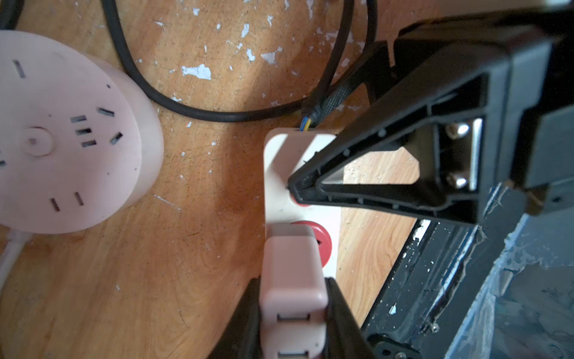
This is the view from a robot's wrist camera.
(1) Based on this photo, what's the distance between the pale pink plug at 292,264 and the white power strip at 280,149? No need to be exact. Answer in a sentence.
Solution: In the real scene, the pale pink plug at 292,264 and the white power strip at 280,149 are separated by 6 cm, point to point.
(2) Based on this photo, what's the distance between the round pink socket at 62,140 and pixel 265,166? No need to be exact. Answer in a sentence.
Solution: In the real scene, the round pink socket at 62,140 and pixel 265,166 are separated by 11 cm, point to point.
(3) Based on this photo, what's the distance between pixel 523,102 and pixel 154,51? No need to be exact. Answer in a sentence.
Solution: In the real scene, pixel 523,102 and pixel 154,51 are separated by 19 cm, point to point.
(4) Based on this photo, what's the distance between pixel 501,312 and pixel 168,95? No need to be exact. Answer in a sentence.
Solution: In the real scene, pixel 501,312 and pixel 168,95 are separated by 41 cm, point to point.
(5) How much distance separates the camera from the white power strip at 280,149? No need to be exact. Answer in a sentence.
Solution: Looking through the camera, the white power strip at 280,149 is about 12 cm away.
